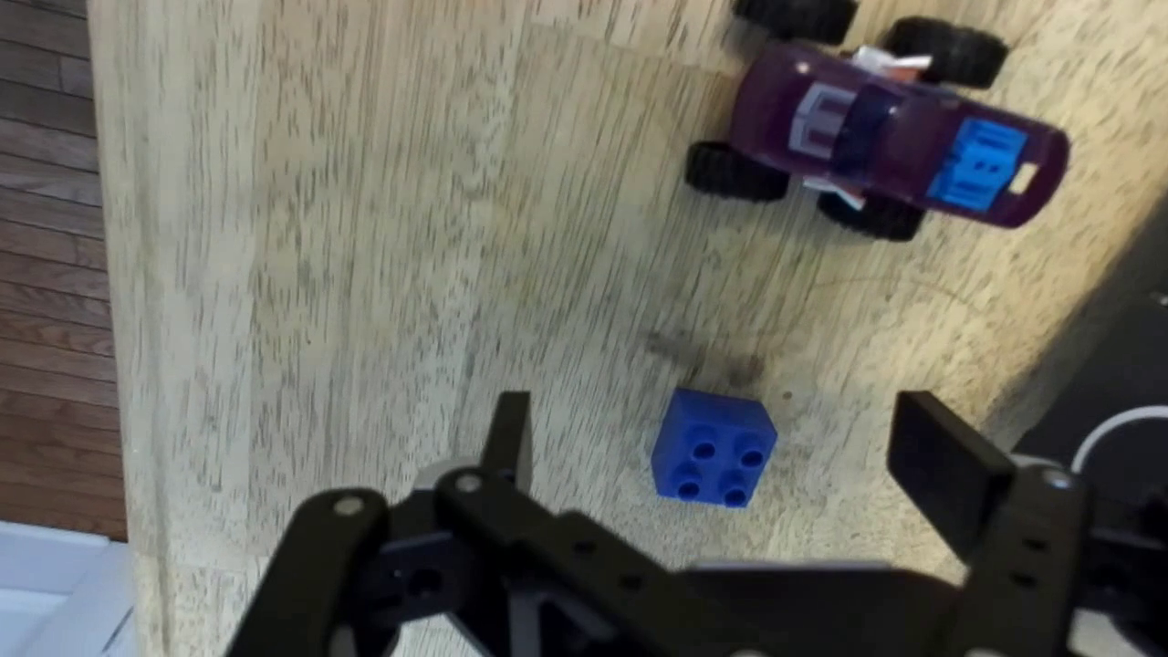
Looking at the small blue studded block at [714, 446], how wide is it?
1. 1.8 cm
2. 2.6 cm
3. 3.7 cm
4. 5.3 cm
3
